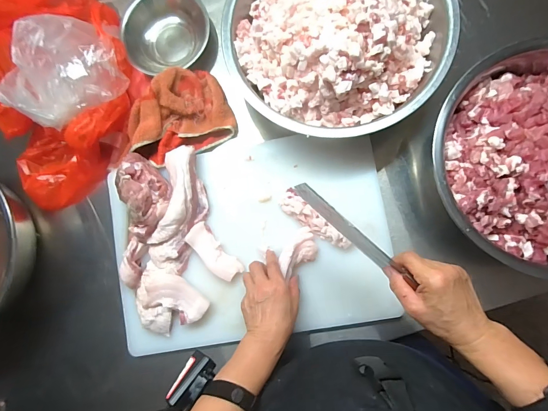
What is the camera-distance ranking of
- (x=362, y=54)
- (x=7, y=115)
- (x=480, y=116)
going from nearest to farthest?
(x=362, y=54) < (x=480, y=116) < (x=7, y=115)

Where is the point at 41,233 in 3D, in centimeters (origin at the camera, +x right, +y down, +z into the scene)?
(-46.6, 5.6, 62.0)

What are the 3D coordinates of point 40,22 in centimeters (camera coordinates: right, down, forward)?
(-34.6, -27.1, 45.8)

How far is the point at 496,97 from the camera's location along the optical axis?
0.46 meters

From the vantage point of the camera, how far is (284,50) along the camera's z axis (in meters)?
0.46

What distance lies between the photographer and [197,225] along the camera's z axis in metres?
0.54

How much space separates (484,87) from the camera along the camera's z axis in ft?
1.54

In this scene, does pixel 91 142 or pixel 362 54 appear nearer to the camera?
pixel 362 54

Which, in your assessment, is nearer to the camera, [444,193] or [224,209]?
[444,193]

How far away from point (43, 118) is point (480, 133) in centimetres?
64.8

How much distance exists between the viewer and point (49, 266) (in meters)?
0.62

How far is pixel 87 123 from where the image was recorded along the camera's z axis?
509 mm

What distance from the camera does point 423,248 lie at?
61.2 cm

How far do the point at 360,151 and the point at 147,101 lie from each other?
37.6 cm

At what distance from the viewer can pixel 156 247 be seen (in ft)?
1.73

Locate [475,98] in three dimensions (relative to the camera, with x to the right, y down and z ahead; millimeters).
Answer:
(307, -162, 470)

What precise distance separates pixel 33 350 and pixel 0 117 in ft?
1.41

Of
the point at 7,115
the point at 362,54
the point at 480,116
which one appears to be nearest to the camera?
the point at 362,54

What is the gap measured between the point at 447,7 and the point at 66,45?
579 mm

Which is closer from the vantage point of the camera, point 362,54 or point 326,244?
point 362,54

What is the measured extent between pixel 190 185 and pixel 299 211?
19.2 centimetres

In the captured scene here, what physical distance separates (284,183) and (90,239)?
44.2 cm

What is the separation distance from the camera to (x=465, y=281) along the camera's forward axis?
35.1cm
